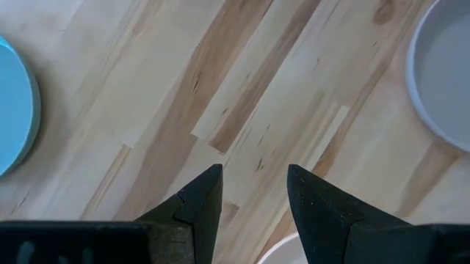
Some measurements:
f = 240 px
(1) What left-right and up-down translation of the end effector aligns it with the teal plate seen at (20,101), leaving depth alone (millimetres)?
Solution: 248 millimeters to the left, then 1 millimeter up.
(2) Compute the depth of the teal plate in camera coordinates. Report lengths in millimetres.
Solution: Approx. 258 millimeters.
